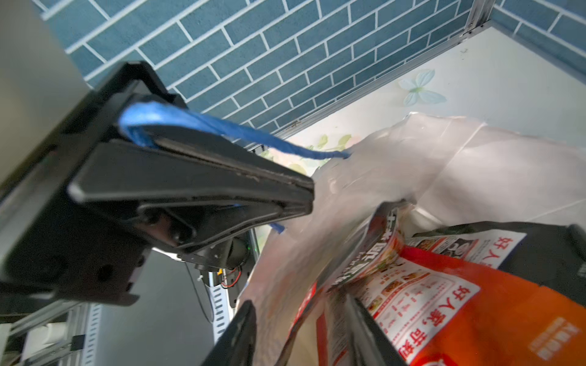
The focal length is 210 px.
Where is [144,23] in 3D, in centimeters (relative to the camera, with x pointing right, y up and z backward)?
(-25.6, 26.3, -34.8)

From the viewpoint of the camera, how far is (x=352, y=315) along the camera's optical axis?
3.16 inches

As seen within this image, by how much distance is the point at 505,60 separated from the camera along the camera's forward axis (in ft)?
1.480

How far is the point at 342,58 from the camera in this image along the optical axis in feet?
1.677

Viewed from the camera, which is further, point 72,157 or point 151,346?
point 151,346

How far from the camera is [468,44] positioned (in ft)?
1.624

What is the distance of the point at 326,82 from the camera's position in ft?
1.809

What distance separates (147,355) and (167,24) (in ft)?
2.037

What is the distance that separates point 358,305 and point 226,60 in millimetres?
490

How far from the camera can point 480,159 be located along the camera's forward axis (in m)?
0.152

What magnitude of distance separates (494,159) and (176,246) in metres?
0.209

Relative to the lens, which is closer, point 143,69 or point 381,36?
point 143,69

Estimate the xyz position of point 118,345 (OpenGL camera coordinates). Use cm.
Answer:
(-41.5, -33.9, -47.8)

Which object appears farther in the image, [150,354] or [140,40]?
[150,354]

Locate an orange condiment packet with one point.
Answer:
(475, 317)

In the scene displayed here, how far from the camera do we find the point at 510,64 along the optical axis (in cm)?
44.4

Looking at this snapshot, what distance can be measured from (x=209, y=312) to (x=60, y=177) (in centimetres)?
46.1

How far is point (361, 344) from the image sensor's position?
7.0cm
